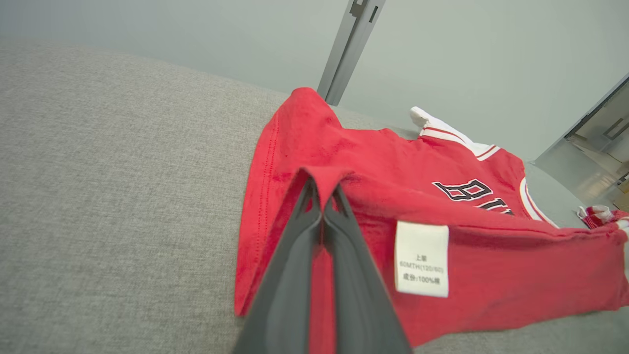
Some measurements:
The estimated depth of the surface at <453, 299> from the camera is 14.9 centimeters.
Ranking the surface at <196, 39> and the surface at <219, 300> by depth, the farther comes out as the surface at <196, 39>.
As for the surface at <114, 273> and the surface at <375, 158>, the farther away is the surface at <375, 158>.
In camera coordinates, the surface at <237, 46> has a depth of 54.7 centimeters.
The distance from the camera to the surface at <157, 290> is 12.1 centimeters.
